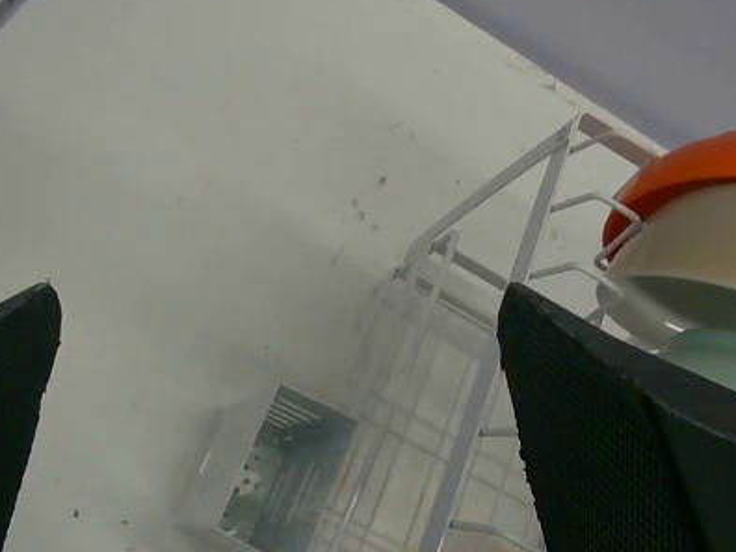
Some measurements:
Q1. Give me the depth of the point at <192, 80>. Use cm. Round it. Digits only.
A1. 54

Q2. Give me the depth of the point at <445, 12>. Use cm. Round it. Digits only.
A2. 66

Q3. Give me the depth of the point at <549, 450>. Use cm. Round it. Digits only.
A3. 11

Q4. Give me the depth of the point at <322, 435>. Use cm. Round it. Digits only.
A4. 41

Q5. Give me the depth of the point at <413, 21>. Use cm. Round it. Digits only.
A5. 64

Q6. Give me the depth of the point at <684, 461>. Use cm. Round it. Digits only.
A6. 8

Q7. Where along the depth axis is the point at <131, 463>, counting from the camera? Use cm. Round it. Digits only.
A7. 45

